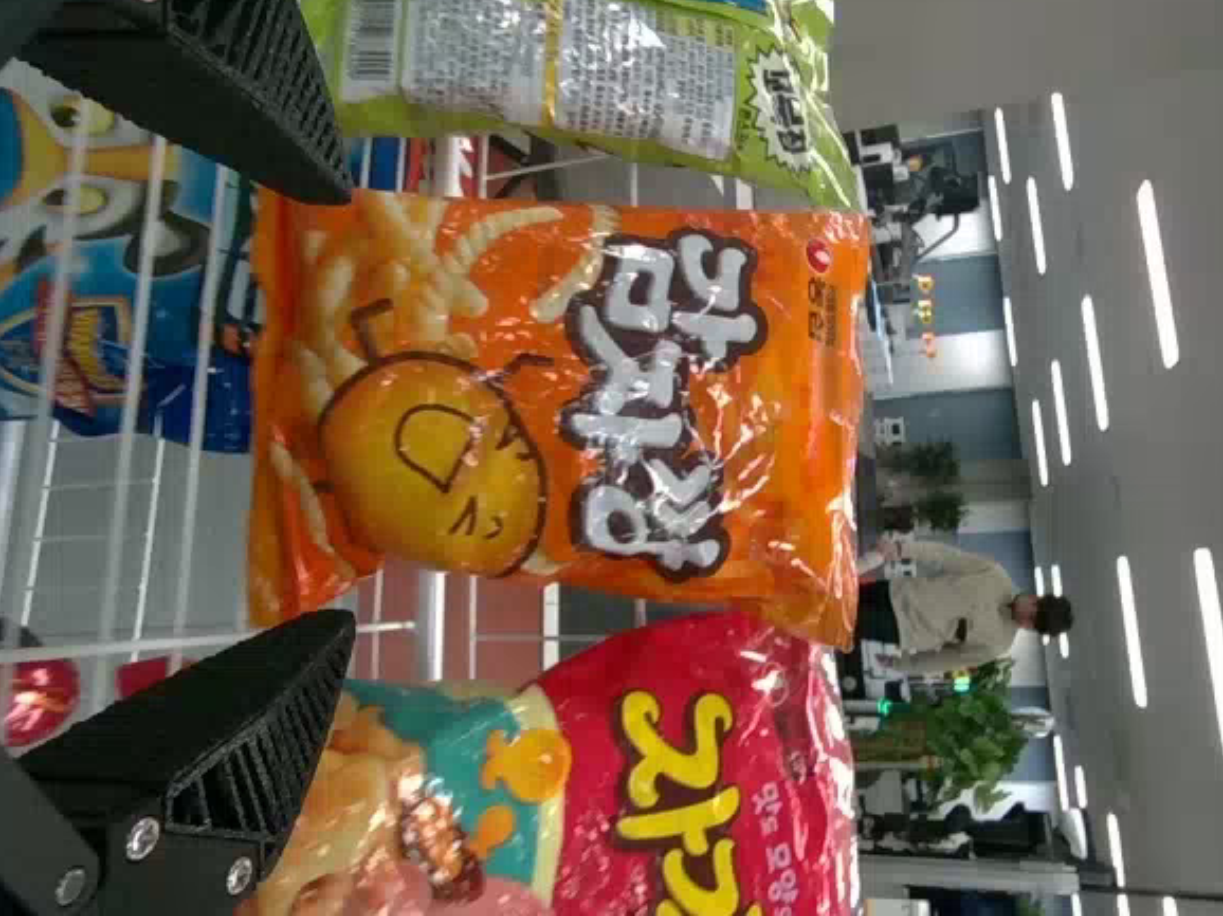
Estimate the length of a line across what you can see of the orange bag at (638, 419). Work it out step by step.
Real size ~ 21.2 cm
Edges: (255, 405), (855, 427)
Size in the image = sqrt((855 - 255)**2 + (427 - 405)**2) = 600 px
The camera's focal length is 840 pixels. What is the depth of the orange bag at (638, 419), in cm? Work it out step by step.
Depth = focal length * real size / size in the image = 840 * 21.2 / 600 = 29.7 cm
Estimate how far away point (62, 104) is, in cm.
36.0
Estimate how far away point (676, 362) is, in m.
0.291
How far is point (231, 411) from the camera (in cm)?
33.7
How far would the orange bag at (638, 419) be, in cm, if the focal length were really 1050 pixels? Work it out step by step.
Depth = focal length * real size / size in the image = 1050 * 21.2 / 600 = 37.1 cm
